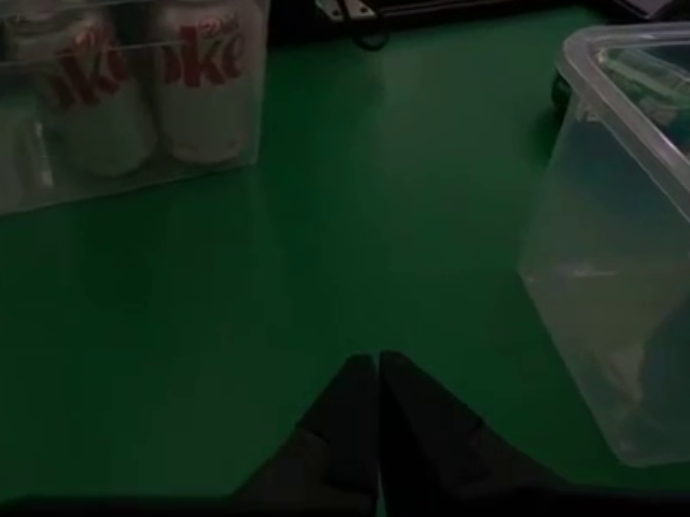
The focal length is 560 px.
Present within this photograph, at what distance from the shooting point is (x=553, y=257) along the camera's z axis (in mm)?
328

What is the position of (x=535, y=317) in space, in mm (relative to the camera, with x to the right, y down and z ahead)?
(115, 36, 349)

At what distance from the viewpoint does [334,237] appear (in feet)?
1.26

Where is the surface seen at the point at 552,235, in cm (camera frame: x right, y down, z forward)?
(11.6, -1.3, 32.4)

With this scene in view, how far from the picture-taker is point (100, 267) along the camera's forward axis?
0.35m

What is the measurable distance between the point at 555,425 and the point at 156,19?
0.31 metres

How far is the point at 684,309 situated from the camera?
234mm

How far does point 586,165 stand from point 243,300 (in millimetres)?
201

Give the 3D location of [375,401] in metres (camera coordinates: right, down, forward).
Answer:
(0.004, 0.021, 0.082)

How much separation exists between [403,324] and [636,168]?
5.88 inches

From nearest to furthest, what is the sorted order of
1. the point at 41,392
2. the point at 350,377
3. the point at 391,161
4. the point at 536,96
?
the point at 350,377 → the point at 41,392 → the point at 391,161 → the point at 536,96

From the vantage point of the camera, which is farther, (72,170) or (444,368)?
(72,170)

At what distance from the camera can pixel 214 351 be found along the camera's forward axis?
0.31m

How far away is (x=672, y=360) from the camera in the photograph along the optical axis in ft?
0.81

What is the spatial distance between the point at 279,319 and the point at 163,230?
11.1 cm

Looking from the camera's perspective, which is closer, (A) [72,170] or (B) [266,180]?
(A) [72,170]

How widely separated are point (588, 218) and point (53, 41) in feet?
0.98

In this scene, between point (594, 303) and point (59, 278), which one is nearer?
point (594, 303)

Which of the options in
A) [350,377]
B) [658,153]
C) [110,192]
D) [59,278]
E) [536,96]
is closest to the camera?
[350,377]

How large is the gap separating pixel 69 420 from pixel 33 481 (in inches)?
1.32

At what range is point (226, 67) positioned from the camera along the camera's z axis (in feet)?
1.18

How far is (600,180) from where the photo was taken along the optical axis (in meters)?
0.27

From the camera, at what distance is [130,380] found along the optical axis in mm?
295
